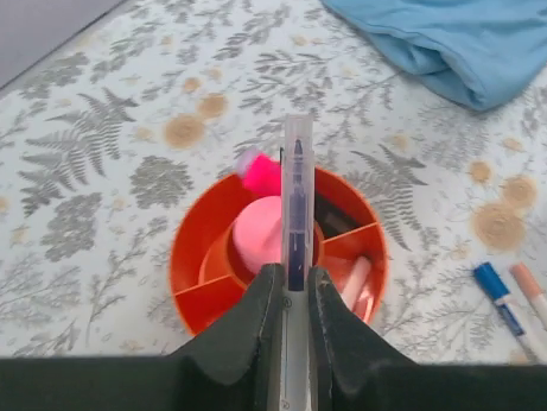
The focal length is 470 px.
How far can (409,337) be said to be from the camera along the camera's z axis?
1.223 ft

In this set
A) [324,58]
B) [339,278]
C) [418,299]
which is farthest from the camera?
[324,58]

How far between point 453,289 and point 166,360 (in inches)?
15.23

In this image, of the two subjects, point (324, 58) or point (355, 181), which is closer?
point (355, 181)

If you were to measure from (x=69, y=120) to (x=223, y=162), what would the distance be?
0.176 m

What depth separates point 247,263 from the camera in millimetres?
260

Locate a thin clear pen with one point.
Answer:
(294, 187)

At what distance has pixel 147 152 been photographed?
1.553ft

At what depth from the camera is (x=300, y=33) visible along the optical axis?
51.5 cm

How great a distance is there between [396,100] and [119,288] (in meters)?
0.321

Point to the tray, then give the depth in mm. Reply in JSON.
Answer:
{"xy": [186, 277], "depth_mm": 342}

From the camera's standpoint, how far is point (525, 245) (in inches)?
15.50

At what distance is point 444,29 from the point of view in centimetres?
45.0

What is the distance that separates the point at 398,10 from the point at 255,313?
1.473 ft

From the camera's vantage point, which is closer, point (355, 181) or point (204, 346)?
point (204, 346)

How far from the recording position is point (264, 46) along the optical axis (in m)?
0.513

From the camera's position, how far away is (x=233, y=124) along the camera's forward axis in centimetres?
47.6

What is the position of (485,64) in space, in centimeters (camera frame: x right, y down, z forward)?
(20.0, -13.2, 43.0)

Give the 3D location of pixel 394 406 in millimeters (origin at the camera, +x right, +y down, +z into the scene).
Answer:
(10, 16, 36)
